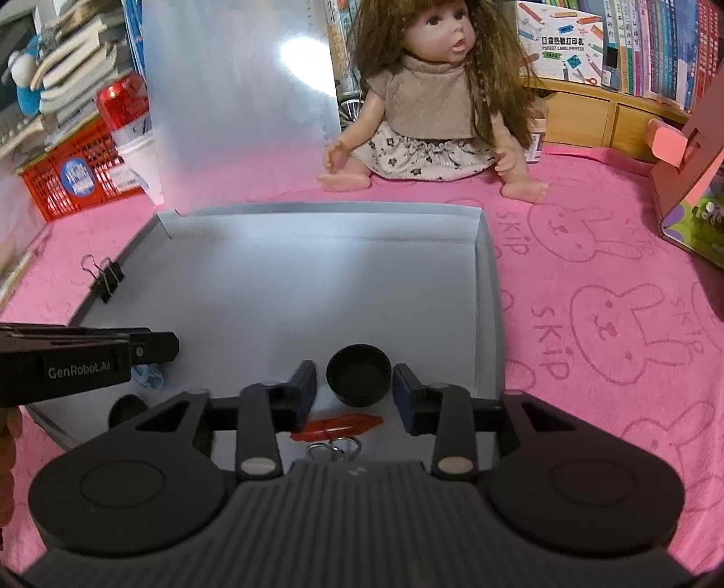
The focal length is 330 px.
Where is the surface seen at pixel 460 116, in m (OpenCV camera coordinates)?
(0.096, -0.160, 0.277)

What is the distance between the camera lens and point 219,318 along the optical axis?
0.222m

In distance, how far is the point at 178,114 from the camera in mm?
316

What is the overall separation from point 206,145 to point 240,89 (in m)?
0.076

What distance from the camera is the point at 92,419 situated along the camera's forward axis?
0.561 feet

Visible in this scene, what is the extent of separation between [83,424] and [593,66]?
0.613 m

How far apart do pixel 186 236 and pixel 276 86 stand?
0.608 ft

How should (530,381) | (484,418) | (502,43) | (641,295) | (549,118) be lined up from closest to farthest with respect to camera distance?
(484,418), (530,381), (641,295), (502,43), (549,118)

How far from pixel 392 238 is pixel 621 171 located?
0.323m

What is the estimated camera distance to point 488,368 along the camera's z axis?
0.152m

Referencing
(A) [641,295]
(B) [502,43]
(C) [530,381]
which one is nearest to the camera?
(C) [530,381]

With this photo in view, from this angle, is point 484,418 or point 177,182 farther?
point 177,182

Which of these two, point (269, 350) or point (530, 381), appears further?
point (269, 350)

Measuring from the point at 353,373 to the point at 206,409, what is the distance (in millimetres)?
103

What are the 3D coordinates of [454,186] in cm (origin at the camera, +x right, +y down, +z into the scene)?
(9.2, -9.6, 30.3)

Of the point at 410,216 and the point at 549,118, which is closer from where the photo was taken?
the point at 410,216

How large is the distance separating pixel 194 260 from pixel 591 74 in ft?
1.596

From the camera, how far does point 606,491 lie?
40 millimetres

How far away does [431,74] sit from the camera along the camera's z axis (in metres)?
0.257

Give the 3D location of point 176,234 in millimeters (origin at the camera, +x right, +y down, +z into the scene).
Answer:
(-180, -53, 298)

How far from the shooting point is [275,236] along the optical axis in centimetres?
27.1

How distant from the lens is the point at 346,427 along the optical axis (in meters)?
0.154

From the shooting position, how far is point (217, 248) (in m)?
0.276
